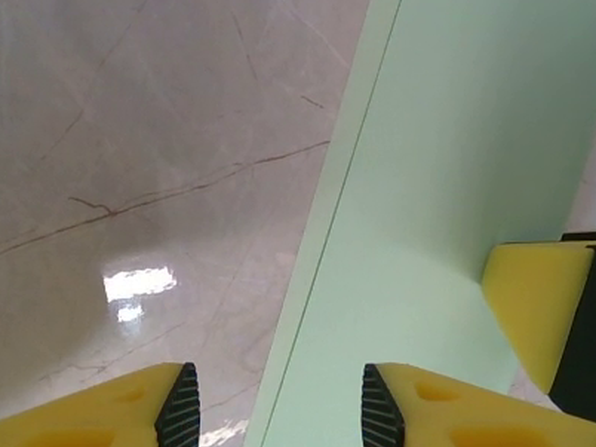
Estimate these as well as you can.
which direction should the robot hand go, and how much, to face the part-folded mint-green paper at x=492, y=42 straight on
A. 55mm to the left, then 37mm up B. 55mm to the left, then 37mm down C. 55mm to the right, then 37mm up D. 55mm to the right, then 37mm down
C
